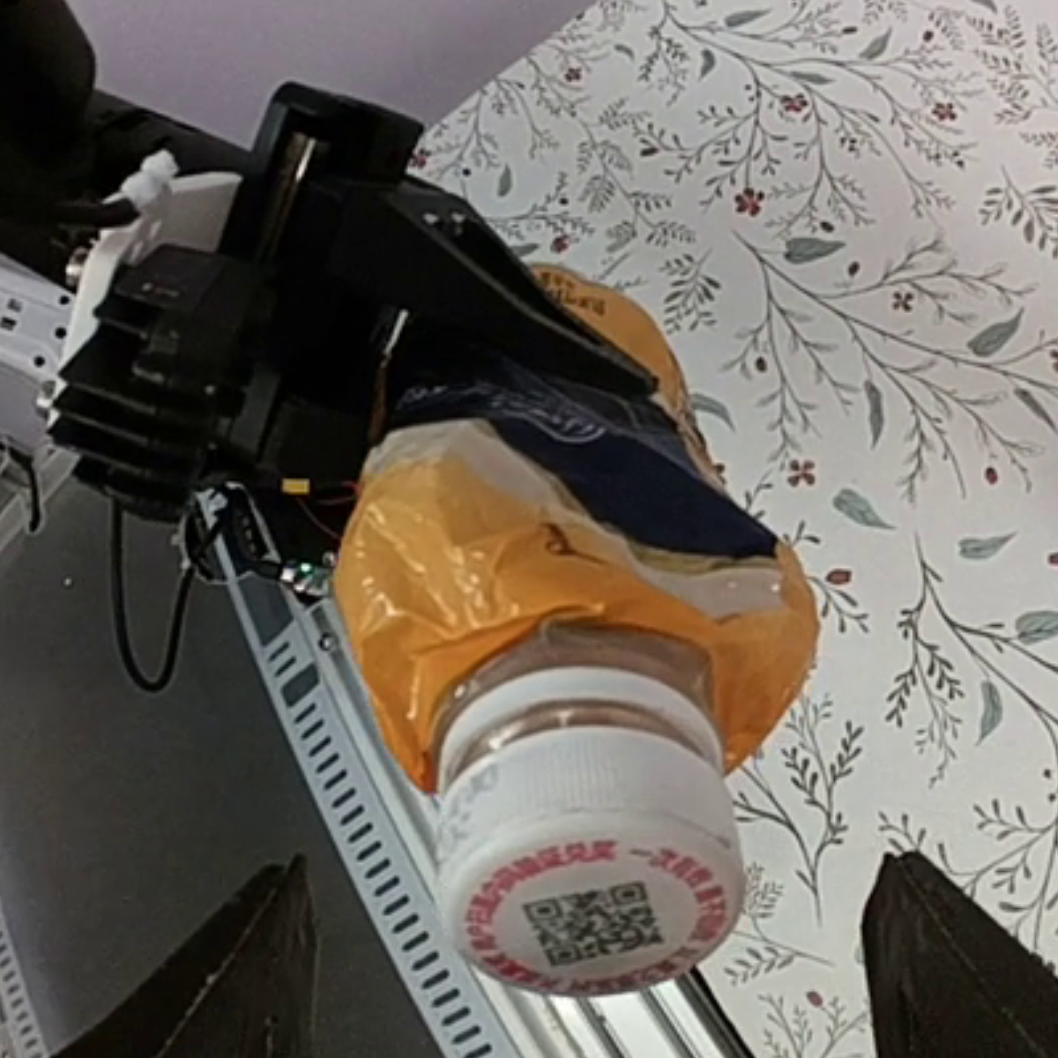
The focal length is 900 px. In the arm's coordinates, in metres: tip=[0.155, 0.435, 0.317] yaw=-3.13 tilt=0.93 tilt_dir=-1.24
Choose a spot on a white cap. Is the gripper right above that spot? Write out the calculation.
White cap: at (588, 837)
Spot straight below the gripper: (590, 909)
Offset right in the picture ≈ 0.011 m
Offset up in the picture ≈ 0.009 m
Picture right, in the arm's axes = (cos(yaw), sin(yaw)) = (cos(-3.13), sin(-3.13)) = (-1.000, -0.012)
Picture up, in the arm's axes = (-sin(yaw), cos(yaw)) = (0.012, -1.000)
Move = offset right × picture right + offset up × picture up = 0.011 × (-1.000, -0.012) + 0.009 × (0.012, -1.000) = (-0.011, -0.009) m
New position = tip + move = (0.155, 0.435) + (-0.011, -0.009) = (0.144, 0.426) m
Distance to move = √((-0.011)² + (-0.009)²) = 0.014 m
Lined up (within 0.02 m)? 0.014 < 0.02, so yes
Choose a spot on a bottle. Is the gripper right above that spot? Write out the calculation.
Bottle: at (583, 636)
Spot straight below the gripper: (590, 909)
Offset right in the picture ≈ 0.005 m
Offset up in the picture ≈ 0.030 m
Picture right, in the arm's axes = (cos(yaw), sin(yaw)) = (cos(-3.13), sin(-3.13)) = (-1.000, -0.012)
Picture up, in the arm's axes = (-sin(yaw), cos(yaw)) = (0.012, -1.000)
Move = offset right × picture right + offset up × picture up = 0.005 × (-1.000, -0.012) + 0.030 × (0.012, -1.000) = (-0.005, -0.030) m
New position = tip + move = (0.155, 0.435) + (-0.005, -0.030) = (0.150, 0.405) m
Distance to move = √((-0.005)² + (-0.030)²) = 0.030 m
Lined up (within 0.02 m)? 0.030 ≥ 0.02, so no
